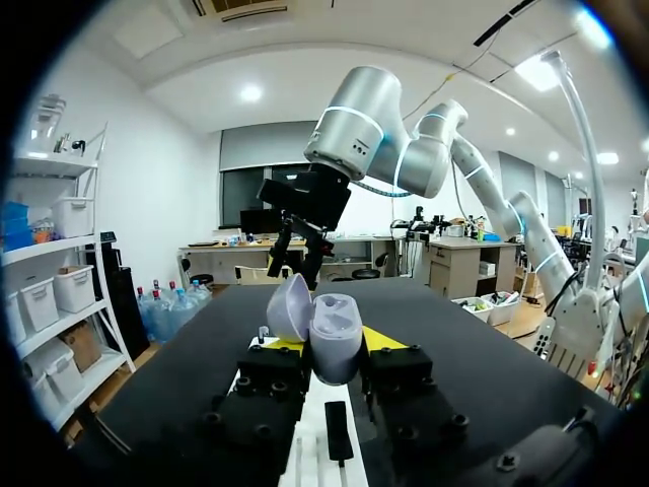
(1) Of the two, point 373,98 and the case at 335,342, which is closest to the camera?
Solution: case at 335,342
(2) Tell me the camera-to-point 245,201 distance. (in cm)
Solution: 296.9
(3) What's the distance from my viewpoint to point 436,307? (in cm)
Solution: 47.6
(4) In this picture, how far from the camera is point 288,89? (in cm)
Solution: 190.1
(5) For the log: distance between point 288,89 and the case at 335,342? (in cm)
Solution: 263.2
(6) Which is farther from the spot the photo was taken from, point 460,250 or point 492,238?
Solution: point 492,238
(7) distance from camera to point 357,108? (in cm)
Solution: 24.3
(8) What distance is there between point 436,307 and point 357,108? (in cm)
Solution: 46.8
